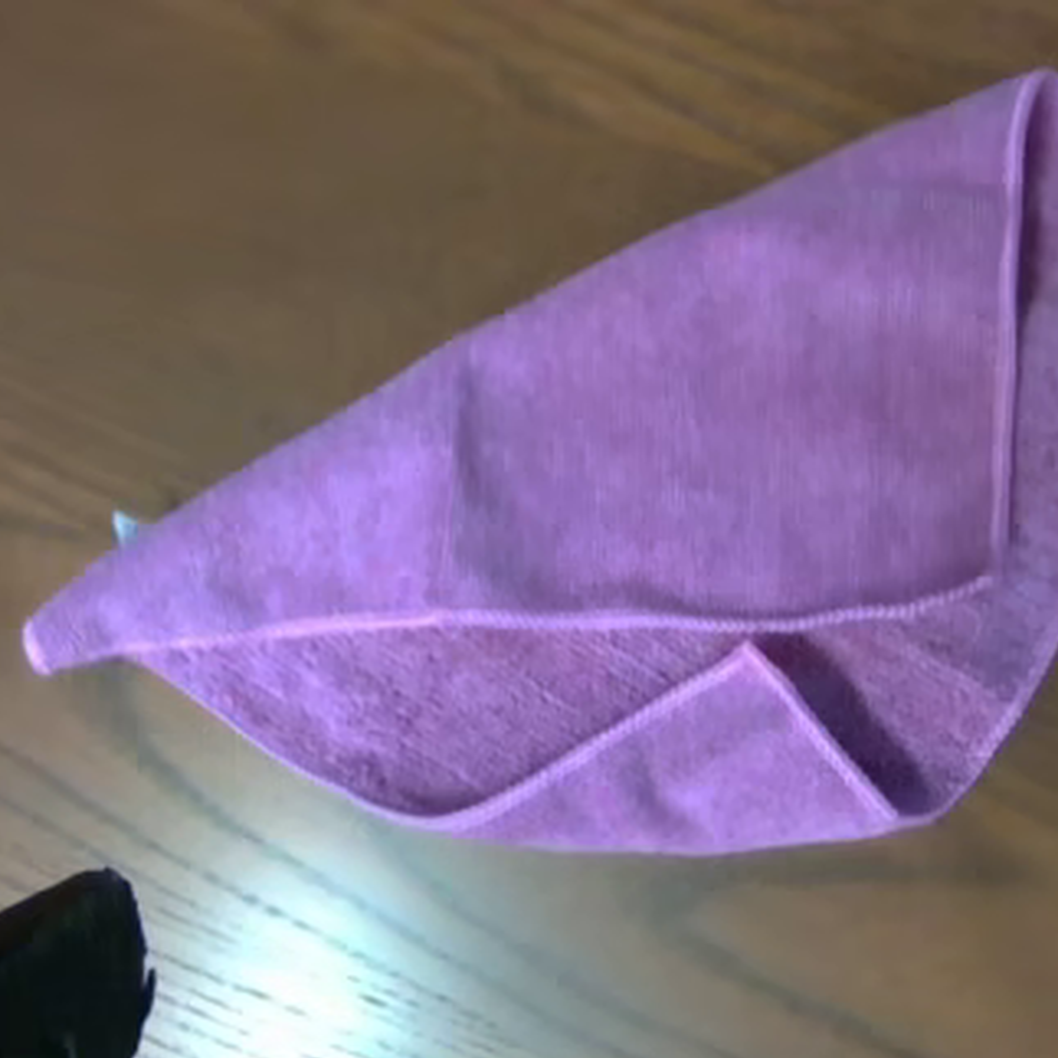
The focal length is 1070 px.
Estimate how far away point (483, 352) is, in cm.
32.6
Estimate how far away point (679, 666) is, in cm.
31.7
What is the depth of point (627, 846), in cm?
29.9
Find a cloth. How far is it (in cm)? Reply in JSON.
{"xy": [637, 601], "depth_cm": 31.9}
